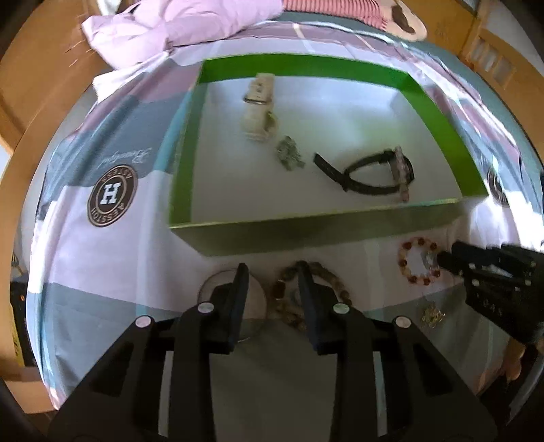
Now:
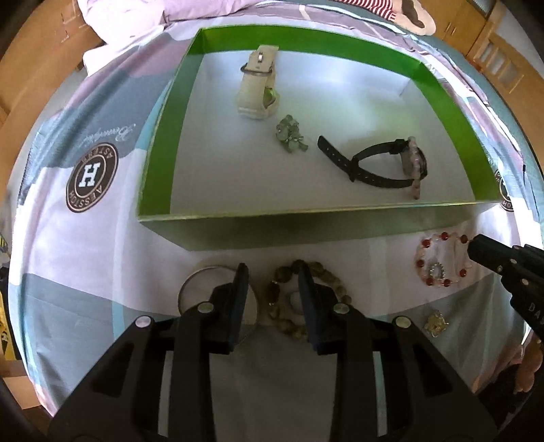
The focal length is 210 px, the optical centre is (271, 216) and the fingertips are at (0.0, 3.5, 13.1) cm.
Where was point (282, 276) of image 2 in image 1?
[286, 275]
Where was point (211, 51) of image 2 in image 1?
[215, 80]
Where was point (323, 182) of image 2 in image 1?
[319, 193]
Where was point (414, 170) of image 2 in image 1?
[400, 177]
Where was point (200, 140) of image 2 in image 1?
[211, 160]
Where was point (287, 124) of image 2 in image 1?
[286, 144]
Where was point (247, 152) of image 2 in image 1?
[252, 170]
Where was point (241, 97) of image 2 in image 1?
[245, 123]
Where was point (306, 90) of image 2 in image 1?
[302, 110]
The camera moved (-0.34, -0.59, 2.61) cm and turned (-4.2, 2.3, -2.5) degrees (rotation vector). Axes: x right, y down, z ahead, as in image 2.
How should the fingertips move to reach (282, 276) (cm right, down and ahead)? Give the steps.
Same point in image 1: (286, 275)
Lens distortion: small
Without the rotation = (286, 275) rotated by (4.2, -2.3, 2.5) degrees = (275, 259)
Parallax in y = 259 − 276 = -17 px
Pixels from centre = 259 − 216 = 43 px
Depth = (focal length × move down − pixels from centre × move ahead) ÷ parallax = (210 × (-0.59) − 43 × 2.61) ÷ (-17) = (-123.9 − 112.23) ÷ (-17) = -236.13 ÷ (-17) = 13.9 cm
Right of the camera = (x − centre x) × depth ÷ focal length = (282 − 271) × 13.9 ÷ 210 = 0.7 cm
Down from the camera = (y − centre y) × depth ÷ focal length = (276 − 216) × 13.9 ÷ 210 = 4.0 cm
Offset = (right, down, depth) − fingertips = (0.7, 4.0, 13.9) − (0.0, 3.5, 13.1) = (0.7, 0.5, 0.8) cm
Between the fingers? maybe
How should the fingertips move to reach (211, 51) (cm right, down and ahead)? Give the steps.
Same point in image 1: (215, 80)
Lens distortion: too large to triangulate
Estimated depth ≈ 16.5 cm
Right of the camera ≈ -6.4 cm
Down from the camera ≈ -17.7 cm
Offset = (right, down, depth) − fingertips = (-6.4, -17.7, 16.5) − (0.0, 3.5, 13.1) = (-6.4, -21.2, 3.4) cm
Between the fingers? no
